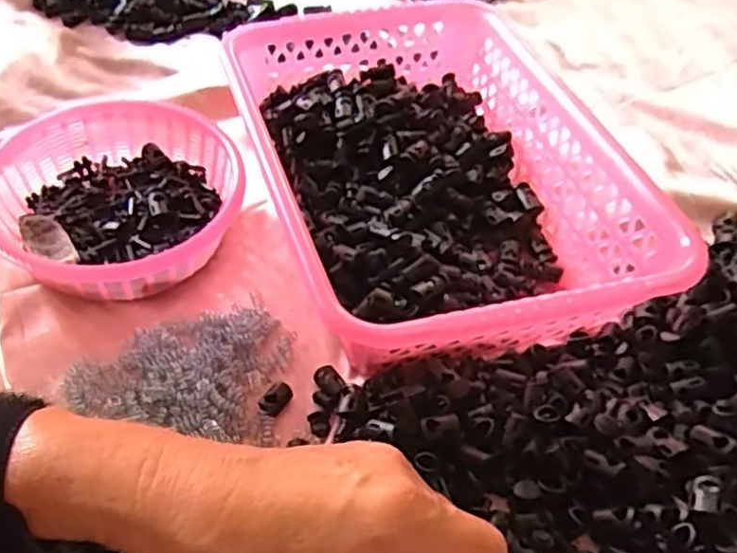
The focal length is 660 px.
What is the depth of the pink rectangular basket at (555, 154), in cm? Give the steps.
Edges: (410, 2), (546, 346)
Actual size ≈ 24.7 cm
Size in the image = √((546 − 410)² + (346 − 2)²) = 370 px
Distance from the camera = focal length × actual size ÷ size in the image = 660 × 24.7 ÷ 370 = 44.1 cm
